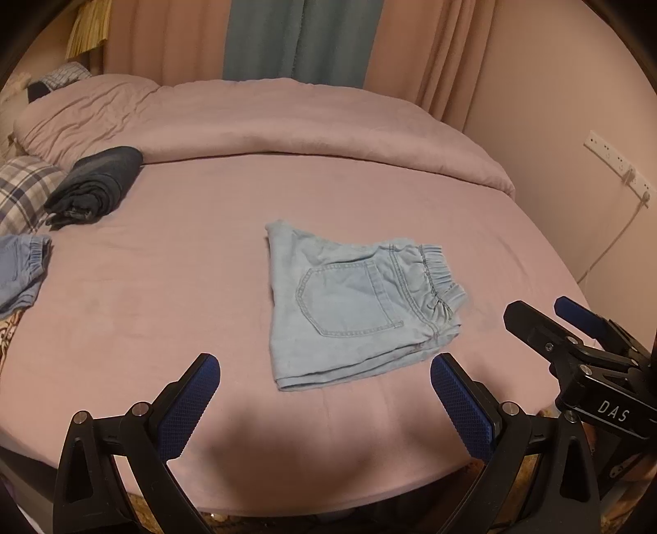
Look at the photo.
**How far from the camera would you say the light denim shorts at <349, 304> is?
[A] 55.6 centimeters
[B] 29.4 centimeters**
B

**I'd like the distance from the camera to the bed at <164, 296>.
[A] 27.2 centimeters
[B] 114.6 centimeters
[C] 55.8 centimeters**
A

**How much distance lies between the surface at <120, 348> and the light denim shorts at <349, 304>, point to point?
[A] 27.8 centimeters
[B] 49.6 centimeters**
A

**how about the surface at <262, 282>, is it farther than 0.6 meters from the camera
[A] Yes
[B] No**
B

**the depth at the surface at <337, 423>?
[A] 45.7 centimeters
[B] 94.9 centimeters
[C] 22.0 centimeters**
C

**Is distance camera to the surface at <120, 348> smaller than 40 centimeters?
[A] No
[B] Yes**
B

